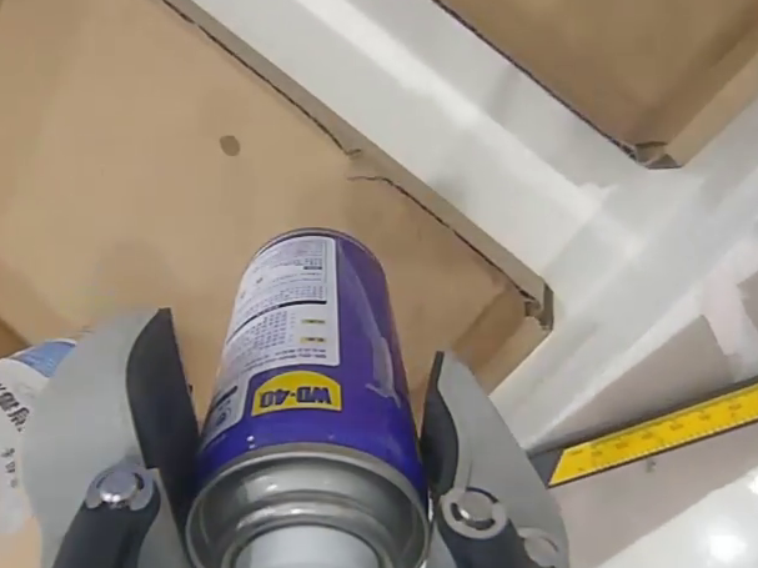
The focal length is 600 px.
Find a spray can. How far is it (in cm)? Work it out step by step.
Location: (306, 521)
Endpoints: (202, 442), (423, 478)
Span in the image = sqrt((423 - 202)^2 + (478 - 442)^2) = 224 px
True span: about 4.1 cm
Distance from the camera = focal length * true span / span in the image = 600 * 4.1 / 224 = 11.0 cm
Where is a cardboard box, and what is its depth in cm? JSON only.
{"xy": [11, 145], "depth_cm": 30.1}
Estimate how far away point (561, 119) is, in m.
0.211
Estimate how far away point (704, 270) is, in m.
0.206
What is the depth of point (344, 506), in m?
0.100
